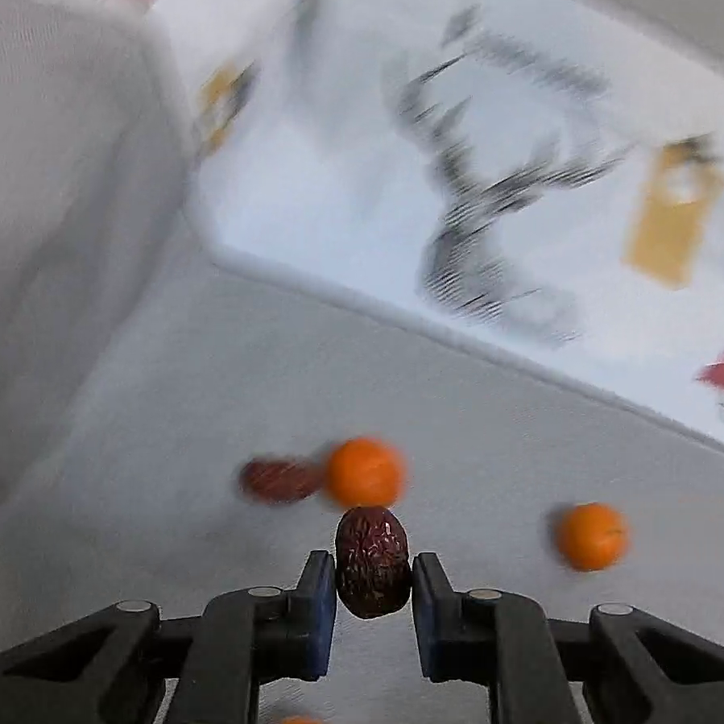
Query: Could you tell me the width of the wrinkled dark red date at (374,579)? A rough figure will do.
Result: 17mm
Query: What's the length of the vector from the wrinkled dark red date at (374,579) to the orange at (593,539)?
[a] 201mm
[b] 65mm
[c] 114mm
Result: [a]
Query: From where this photo was taken, how far away is the orange at (593,539)?
[a] 137mm
[b] 203mm
[c] 446mm
[d] 301mm
Result: [d]
Query: What distance separates the wrinkled dark red date at (374,579) from the camera?
[a] 139mm
[b] 45mm
[c] 26mm
[d] 79mm
Result: [a]
